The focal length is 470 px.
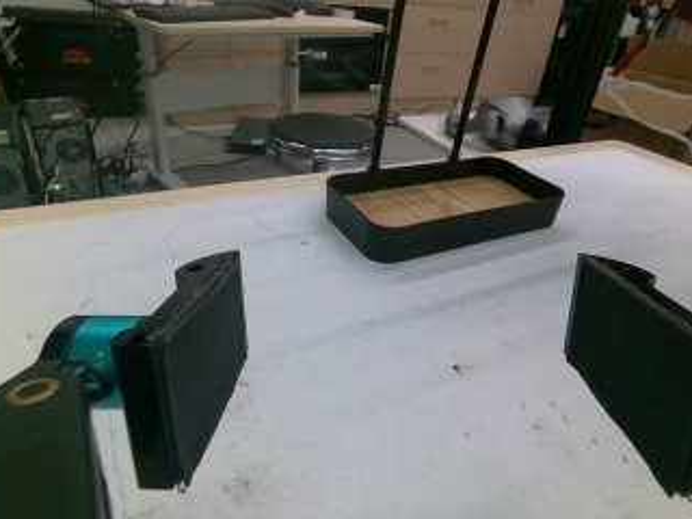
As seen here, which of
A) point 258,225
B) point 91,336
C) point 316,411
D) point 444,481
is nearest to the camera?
point 91,336

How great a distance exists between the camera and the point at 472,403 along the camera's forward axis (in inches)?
9.41

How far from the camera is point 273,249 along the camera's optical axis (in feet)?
1.159

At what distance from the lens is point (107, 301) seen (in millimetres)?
283

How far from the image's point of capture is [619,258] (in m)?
0.401

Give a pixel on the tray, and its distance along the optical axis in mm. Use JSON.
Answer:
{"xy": [444, 221], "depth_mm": 351}

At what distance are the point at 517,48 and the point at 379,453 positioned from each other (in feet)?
10.590

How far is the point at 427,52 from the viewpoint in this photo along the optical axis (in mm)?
2773

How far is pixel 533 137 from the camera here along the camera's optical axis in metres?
2.365

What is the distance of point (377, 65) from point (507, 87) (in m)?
0.936

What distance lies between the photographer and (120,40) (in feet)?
7.501

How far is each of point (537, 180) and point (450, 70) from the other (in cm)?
271.5

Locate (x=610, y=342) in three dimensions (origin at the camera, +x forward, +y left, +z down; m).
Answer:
(0.086, -0.050, 0.016)

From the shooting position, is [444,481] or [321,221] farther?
[321,221]

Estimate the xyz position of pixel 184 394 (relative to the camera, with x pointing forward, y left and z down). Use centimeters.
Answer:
(7.2, 2.5, 2.1)

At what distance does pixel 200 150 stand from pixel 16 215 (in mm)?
1979

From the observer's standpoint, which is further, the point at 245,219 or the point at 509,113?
the point at 509,113

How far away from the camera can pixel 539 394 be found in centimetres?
24.8
